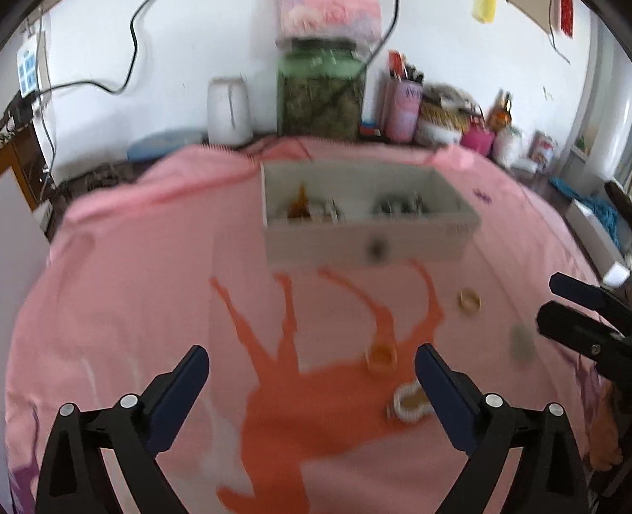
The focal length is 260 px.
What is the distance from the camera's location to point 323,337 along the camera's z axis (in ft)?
0.523

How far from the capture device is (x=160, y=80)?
30.1 cm

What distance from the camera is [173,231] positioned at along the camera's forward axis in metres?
0.222

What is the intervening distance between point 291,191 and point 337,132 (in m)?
0.140

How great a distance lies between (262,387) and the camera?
0.133 meters

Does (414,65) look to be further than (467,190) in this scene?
Yes

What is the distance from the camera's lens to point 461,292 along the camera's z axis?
0.190m

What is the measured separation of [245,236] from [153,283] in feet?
0.299

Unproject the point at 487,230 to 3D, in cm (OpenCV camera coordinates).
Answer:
(20.4, -3.5, 25.5)

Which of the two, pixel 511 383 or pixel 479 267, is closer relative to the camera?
pixel 511 383

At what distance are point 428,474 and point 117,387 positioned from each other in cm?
20.4

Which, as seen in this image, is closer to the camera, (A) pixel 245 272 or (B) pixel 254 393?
(B) pixel 254 393

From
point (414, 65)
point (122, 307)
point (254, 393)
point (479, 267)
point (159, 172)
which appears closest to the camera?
point (254, 393)

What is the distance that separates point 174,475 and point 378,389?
133mm

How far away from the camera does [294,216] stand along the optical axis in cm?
22.9

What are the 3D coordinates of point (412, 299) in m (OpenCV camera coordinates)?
(0.074, 0.031, 0.184)

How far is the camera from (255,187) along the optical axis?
0.276 metres

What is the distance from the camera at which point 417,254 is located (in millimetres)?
207

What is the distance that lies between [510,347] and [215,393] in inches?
8.62

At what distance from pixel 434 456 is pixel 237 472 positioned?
11.2cm

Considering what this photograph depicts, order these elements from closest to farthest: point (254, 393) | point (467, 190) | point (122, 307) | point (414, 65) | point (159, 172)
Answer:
point (254, 393)
point (122, 307)
point (159, 172)
point (467, 190)
point (414, 65)

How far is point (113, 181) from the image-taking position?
1.014 ft

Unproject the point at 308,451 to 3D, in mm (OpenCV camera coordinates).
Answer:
(-4, 103, 108)
